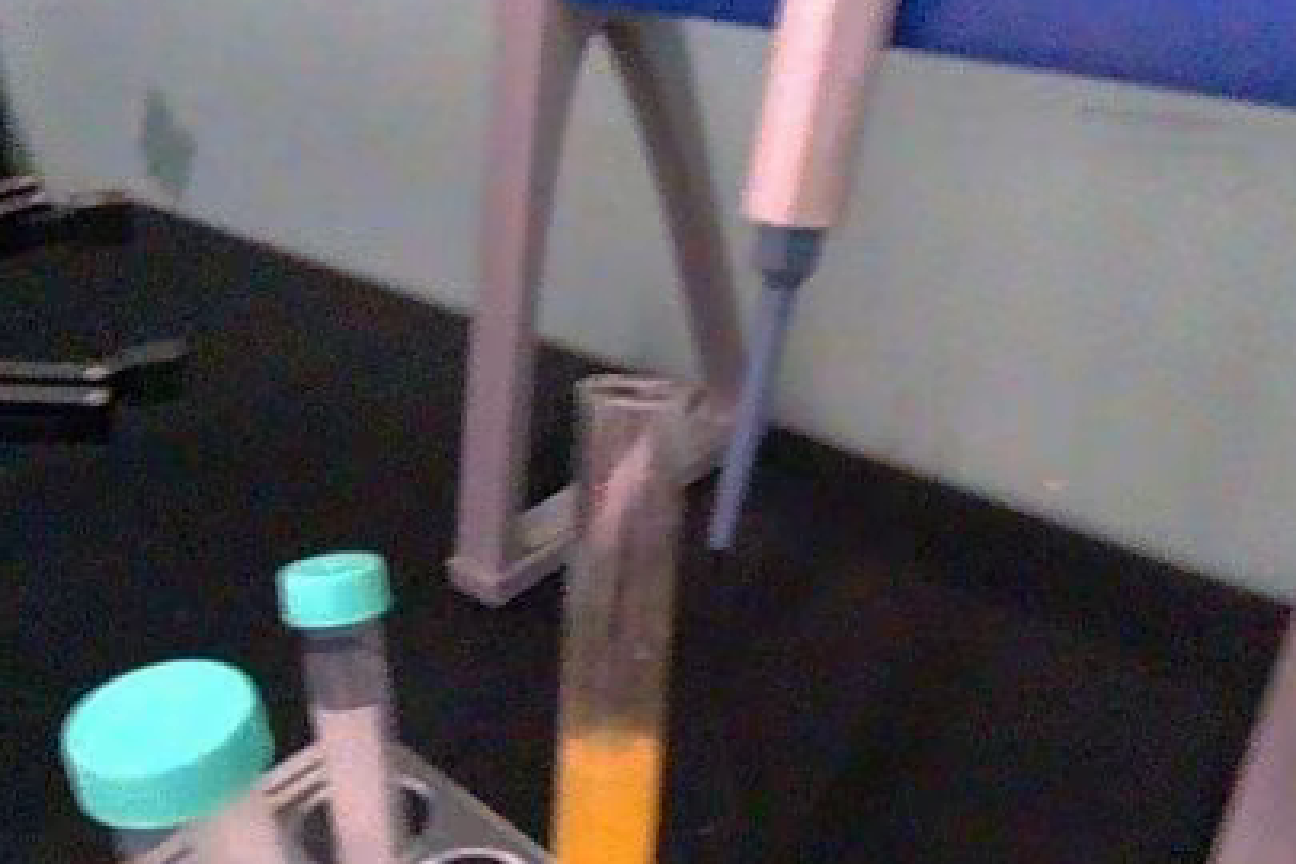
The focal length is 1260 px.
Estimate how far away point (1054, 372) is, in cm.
48.2
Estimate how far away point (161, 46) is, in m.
0.772
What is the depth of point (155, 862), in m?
0.230
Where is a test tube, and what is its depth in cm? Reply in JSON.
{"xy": [628, 420], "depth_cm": 20.1}
